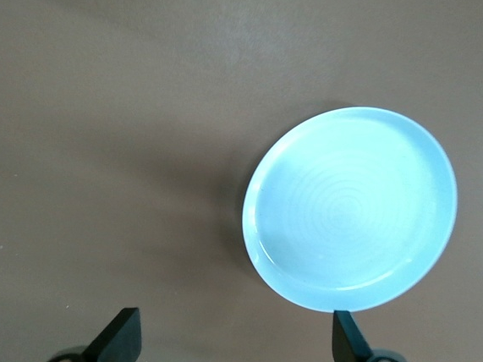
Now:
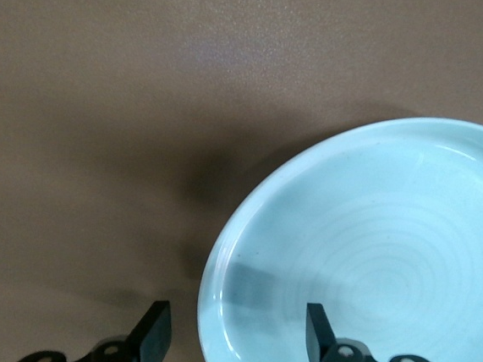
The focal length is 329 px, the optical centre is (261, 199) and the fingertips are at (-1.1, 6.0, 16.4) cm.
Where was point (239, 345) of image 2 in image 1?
[266, 251]
